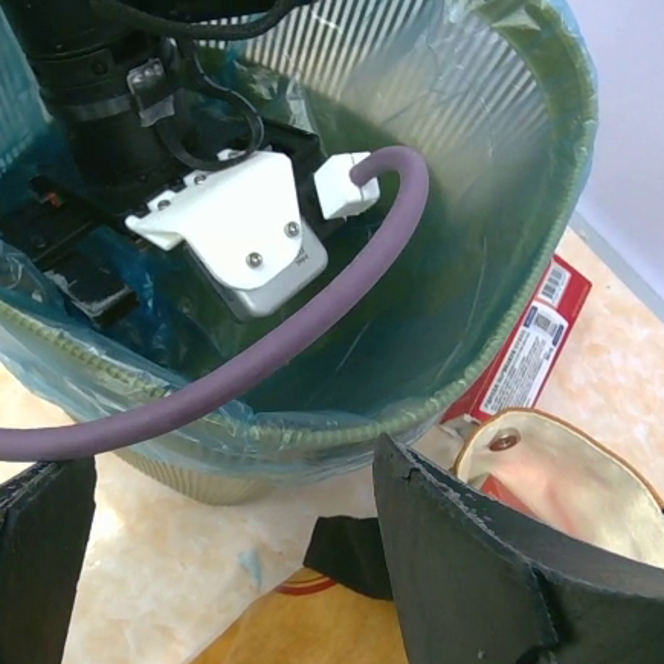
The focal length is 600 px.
Q: lateral offset of the red carton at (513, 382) from the gripper fingers?
A: Right 0.211 m.
Q: How far must the end effector move forward until its tips are level with the red carton?
A: 0.212 m.
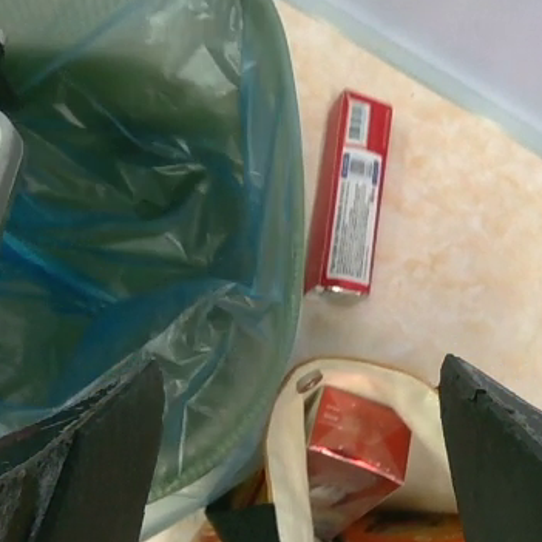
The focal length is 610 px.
Q: lateral offset of the trash bin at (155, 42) from the gripper fingers?
A: Left 0.067 m.
Q: How far must the end effector move forward until its tips are level with the trash bin?
A: 0.171 m.
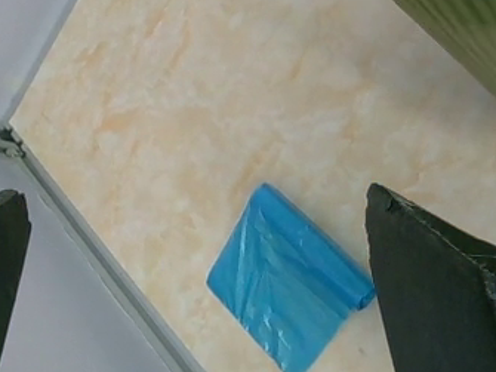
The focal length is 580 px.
Q: lateral offset of the tiny blue scrap from the gripper fingers?
A: Right 0.072 m.
Q: How far must the end effector move forward until its tips are level with the tiny blue scrap?
A: 0.115 m.
